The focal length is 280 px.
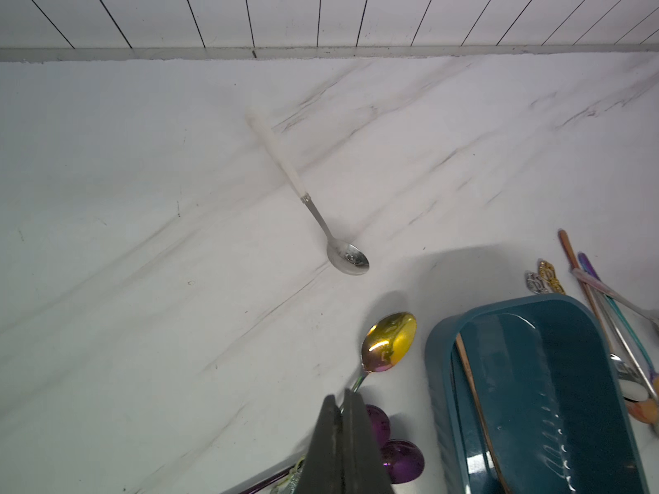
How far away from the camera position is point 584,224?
339 millimetres

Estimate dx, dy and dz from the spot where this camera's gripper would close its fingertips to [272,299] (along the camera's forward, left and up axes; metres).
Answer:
(0.181, 0.058, 0.001)

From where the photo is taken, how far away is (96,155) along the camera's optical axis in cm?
27.9

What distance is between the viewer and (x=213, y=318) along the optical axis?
10.50 inches

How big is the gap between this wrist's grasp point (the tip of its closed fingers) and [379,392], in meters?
0.205

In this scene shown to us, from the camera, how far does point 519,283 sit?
314mm

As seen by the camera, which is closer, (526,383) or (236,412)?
(236,412)

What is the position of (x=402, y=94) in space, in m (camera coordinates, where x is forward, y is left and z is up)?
(0.336, -0.090, 0.175)

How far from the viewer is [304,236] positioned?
29.1 centimetres

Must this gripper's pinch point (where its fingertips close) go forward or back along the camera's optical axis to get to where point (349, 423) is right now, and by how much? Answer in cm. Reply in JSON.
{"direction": "back", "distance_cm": 1.8}

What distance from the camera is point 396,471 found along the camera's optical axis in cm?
24.1

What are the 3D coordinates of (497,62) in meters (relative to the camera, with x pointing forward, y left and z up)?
(0.363, -0.224, 0.230)

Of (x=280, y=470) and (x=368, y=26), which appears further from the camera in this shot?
(x=368, y=26)

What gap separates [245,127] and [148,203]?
0.404 feet

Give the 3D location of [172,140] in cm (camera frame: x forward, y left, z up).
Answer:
(29.1, 16.2, 10.3)

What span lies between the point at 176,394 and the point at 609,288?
494mm

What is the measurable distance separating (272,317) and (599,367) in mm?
306

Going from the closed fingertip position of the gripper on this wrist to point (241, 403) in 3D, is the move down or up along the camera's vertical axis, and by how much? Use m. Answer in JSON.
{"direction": "down", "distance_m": 0.085}

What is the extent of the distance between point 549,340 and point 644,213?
0.238 meters

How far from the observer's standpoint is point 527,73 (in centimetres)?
36.7

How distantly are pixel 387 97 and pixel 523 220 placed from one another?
0.706 feet

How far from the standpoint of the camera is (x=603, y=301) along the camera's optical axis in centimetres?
32.3

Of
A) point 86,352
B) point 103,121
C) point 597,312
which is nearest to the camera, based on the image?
point 86,352

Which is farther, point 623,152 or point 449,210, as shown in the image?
point 623,152

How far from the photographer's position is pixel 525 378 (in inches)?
11.43

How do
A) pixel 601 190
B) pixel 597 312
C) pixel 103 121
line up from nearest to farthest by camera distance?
1. pixel 103 121
2. pixel 597 312
3. pixel 601 190

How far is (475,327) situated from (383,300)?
0.338 feet
